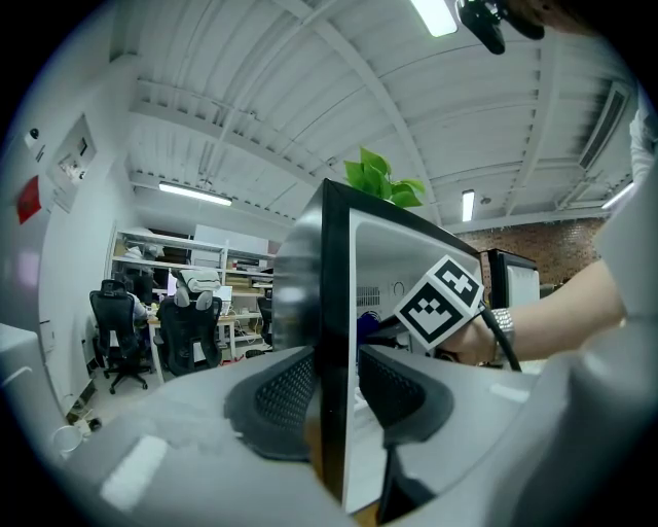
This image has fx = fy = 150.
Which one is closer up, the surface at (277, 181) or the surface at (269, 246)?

Looking at the surface at (277, 181) and the surface at (269, 246), the camera sits closer to the surface at (277, 181).

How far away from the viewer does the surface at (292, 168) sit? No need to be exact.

From where the picture was taken, the surface at (292, 168) is about 7 ft away.

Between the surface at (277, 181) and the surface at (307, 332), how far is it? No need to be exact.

Straight-line distance, the surface at (307, 332) to the surface at (277, 181): 10 ft.

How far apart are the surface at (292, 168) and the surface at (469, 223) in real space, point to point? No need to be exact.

The surface at (469, 223) lies at a distance from the surface at (292, 168) of about 13 ft.

